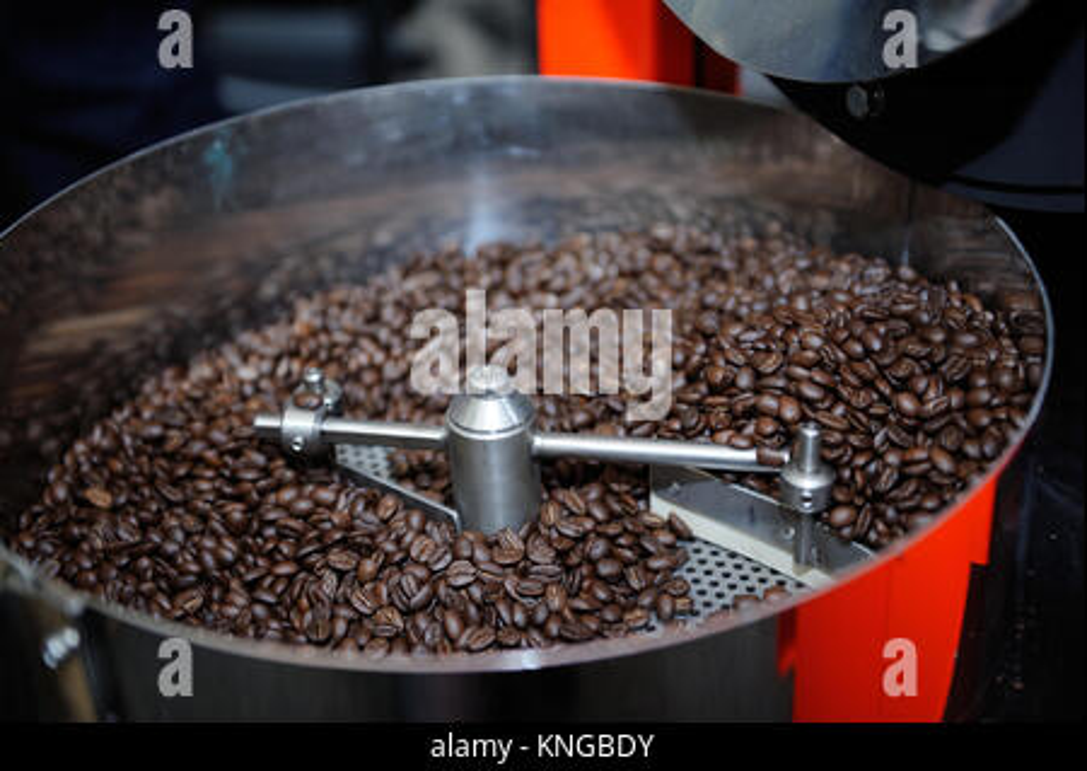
[INFO] the metal bracket located at 752,523 z distance from camera: 25.0 inches
[INFO] proximity winner pixel 617,117 vs the metal stirring arm: The metal stirring arm
[INFO] depth reading for the metal cylinder: 24.4 inches
